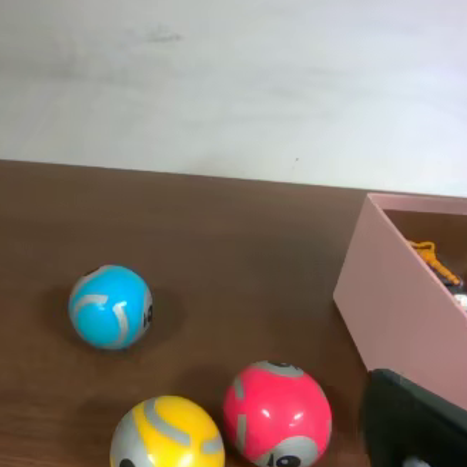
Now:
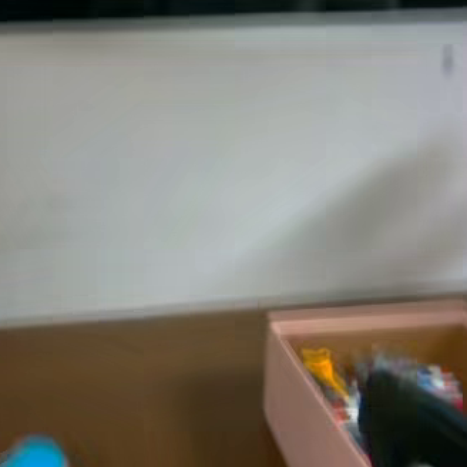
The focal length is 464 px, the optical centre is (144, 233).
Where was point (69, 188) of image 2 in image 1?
[174, 20]
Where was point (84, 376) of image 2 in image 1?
[164, 223]
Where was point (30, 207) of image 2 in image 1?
[129, 37]
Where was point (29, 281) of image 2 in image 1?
[117, 121]
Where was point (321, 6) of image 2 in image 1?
out of view
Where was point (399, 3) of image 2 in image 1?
out of view
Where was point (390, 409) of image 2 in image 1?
on the gripper
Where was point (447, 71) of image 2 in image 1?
out of view
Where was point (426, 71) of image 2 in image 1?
out of view
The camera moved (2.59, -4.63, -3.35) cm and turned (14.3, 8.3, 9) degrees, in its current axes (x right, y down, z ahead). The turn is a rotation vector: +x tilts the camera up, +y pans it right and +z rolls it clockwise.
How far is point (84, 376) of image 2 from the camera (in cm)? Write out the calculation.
Match in image 1: (164, 223)
Lens distortion: small
Without the rotation = (164, 223) rotated by (-14.3, -8.3, -9) degrees = (104, 343)
Disparity in y = 343 - 376 = -33 px
Pixels from centre = 343 - 233 = 110 px
Depth = (focal length * move down - pixels from centre * move ahead) / disparity = (464 * (-4.63) - 110 * (-3.35)) / (-33) = (-2148.32 - (-368.5)) / (-33) = -1779.82 / (-33) = 53.9 cm
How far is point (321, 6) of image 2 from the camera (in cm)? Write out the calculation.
Match in image 1: out of view, so can't triangulate
Estimated depth ≈ 58.1 cm
